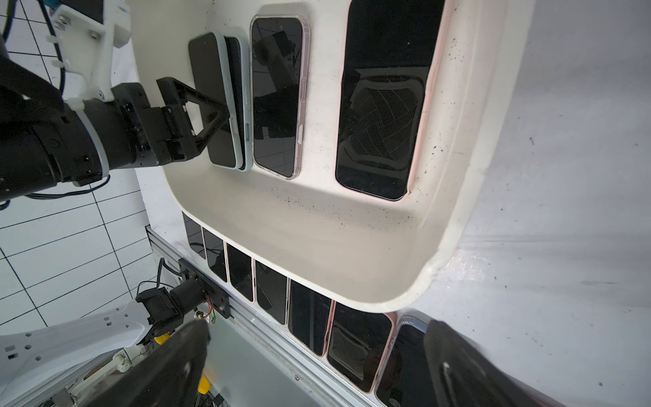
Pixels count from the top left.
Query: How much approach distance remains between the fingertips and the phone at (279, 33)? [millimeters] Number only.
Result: 206
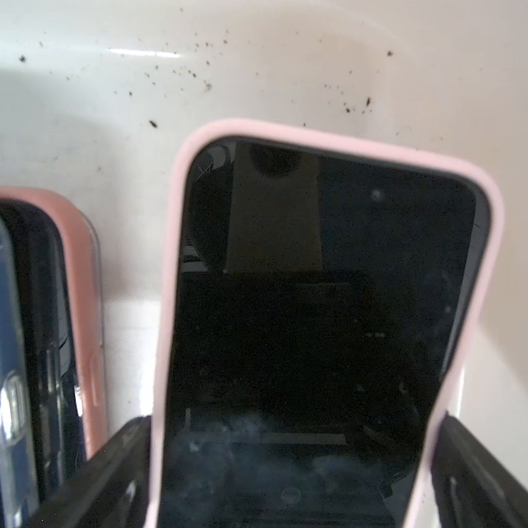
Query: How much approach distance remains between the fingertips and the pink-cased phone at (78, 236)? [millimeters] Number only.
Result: 29
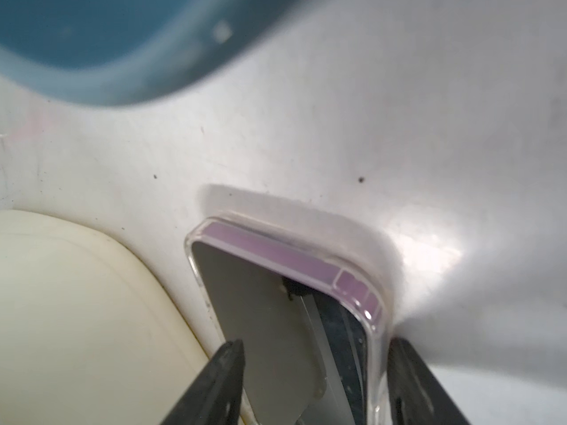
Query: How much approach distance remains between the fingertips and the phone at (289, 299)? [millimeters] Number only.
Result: 10
